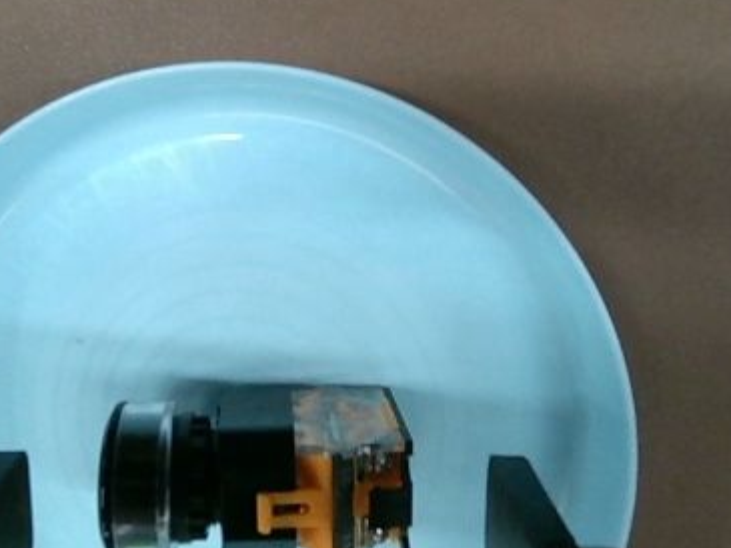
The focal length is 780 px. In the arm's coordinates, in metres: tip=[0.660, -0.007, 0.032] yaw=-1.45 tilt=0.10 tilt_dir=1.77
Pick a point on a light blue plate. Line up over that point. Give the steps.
Light blue plate: at (187, 227)
Where the gripper would land: (258, 498)
Gap right in the image ≈ -0.021 m
Gap up in the image ≈ 0.055 m
Image right, in the arm's axes = (cos(yaw), sin(yaw)) = (cos(-1.45), sin(-1.45)) = (0.121, -0.993)
Image up, in the arm's axes = (-sin(yaw), cos(yaw)) = (0.993, 0.121)
Move = gap right × image right + gap up × image up = -0.021 × (0.121, -0.993) + 0.055 × (0.993, 0.121) = (0.052, 0.028) m
Target = tip + move = (0.660, -0.007) + (0.052, 0.028) = (0.712, 0.021) m
Length of the move = √(0.052² + 0.028²) = 0.059 m
Lined up already (within 0.02 m)? 0.059 ≥ 0.02, so no
